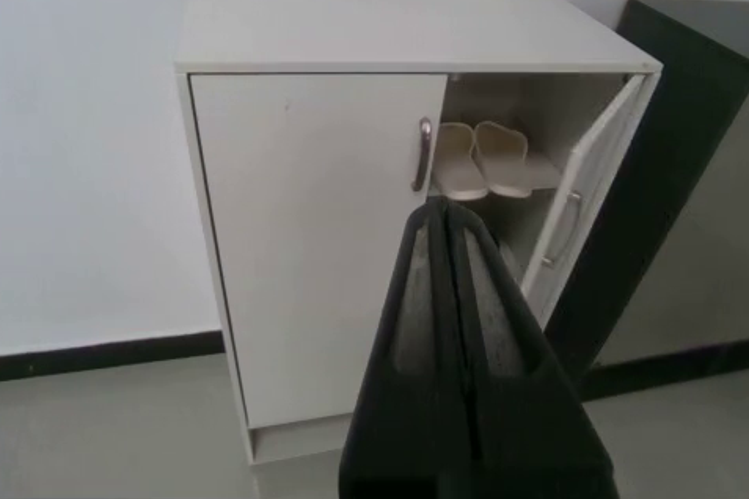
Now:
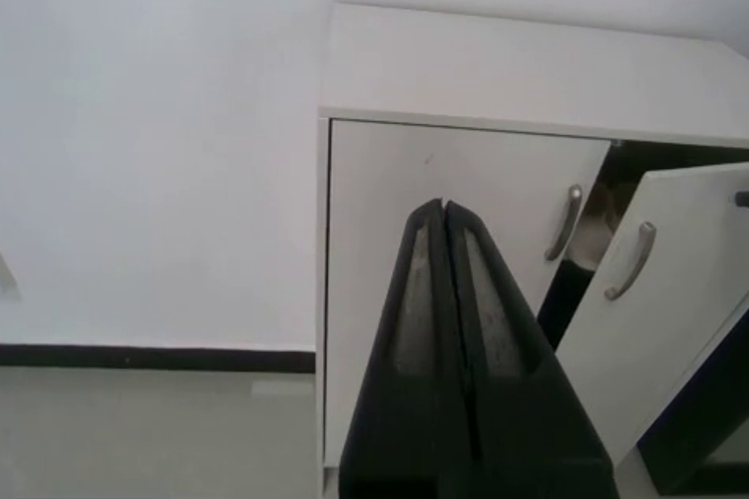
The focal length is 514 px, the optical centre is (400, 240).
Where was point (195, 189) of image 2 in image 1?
[77, 176]
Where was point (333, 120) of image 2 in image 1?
[191, 74]
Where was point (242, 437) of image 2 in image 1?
[166, 422]
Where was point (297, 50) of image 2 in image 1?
[162, 25]
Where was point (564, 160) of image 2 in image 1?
[411, 95]
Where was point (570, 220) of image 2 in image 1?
[426, 152]
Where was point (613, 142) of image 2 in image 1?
[450, 75]
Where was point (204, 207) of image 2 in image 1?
[90, 195]
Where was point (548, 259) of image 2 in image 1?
[415, 190]
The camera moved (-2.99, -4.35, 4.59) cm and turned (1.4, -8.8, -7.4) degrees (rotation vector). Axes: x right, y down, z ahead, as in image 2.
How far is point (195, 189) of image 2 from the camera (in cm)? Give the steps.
In image 1: (77, 176)
Lens distortion: small
With the camera's turn undone = (77, 176) rotated by (-1.4, 8.8, 7.4) degrees = (188, 160)
Disparity in y = 160 - 189 = -29 px
Pixels from centre = 160 - 240 = -80 px
Depth = (focal length × move down - pixels from centre × move ahead) / disparity = (514 × (-4.35) - (-80) × 4.59) / (-29) = (-2235.9 - (-367.2)) / (-29) = -1868.7 / (-29) = 64.4 cm
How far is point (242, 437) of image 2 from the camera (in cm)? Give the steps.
In image 1: (166, 422)
Lens distortion: small
With the camera's turn undone = (166, 422) rotated by (-1.4, 8.8, 7.4) degrees = (233, 400)
Disparity in y = 400 - 437 = -37 px
Pixels from centre = 400 - 240 = 160 px
Depth = (focal length × move down - pixels from centre × move ahead) / disparity = (514 × (-4.35) - 160 × 4.59) / (-37) = (-2235.9 - 734.4) / (-37) = -2970.3 / (-37) = 80.3 cm
